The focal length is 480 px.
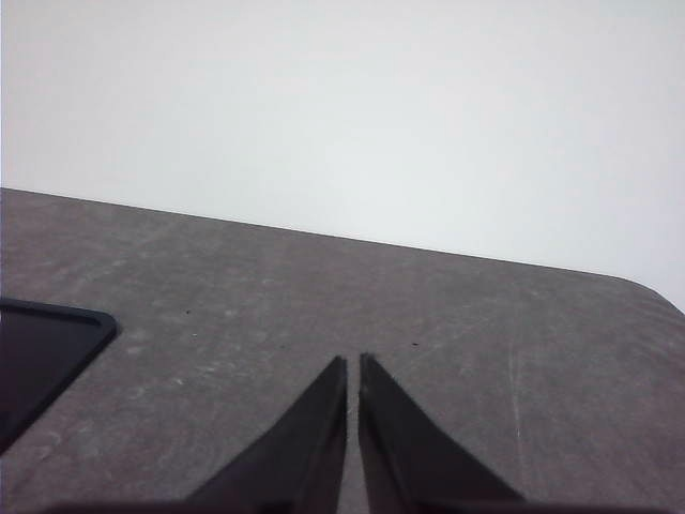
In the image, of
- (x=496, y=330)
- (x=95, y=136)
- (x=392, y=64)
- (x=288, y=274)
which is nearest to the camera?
(x=496, y=330)

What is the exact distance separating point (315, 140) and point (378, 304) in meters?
0.28

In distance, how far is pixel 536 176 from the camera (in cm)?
68.7

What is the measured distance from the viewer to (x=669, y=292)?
736 mm

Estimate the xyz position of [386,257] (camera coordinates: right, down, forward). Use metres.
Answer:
(0.051, 0.003, 0.698)

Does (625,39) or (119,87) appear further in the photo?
(119,87)

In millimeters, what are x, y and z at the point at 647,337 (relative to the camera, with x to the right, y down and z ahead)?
(343, 96, 566)

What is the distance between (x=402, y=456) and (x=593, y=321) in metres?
0.59

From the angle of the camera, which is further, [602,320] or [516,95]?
[516,95]

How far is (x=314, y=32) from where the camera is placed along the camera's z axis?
0.64 metres

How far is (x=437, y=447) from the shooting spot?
0.264 ft

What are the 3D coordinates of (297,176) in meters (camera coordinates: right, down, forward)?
(-0.081, -0.118, 0.716)

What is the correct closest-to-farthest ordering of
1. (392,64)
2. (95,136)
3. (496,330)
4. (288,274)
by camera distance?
(496,330)
(288,274)
(392,64)
(95,136)

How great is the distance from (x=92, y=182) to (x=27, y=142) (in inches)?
4.19

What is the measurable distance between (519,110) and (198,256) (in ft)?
1.53

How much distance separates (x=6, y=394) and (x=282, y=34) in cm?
51.9

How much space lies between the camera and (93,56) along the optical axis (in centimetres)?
67.1

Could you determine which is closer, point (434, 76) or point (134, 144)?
point (434, 76)

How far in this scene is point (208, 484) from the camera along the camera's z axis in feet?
0.24

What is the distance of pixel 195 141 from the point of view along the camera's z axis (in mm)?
707

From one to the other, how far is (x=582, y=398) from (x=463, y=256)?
343 mm

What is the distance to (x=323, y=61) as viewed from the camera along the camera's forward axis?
65.4cm

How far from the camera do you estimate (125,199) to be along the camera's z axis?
2.454 ft
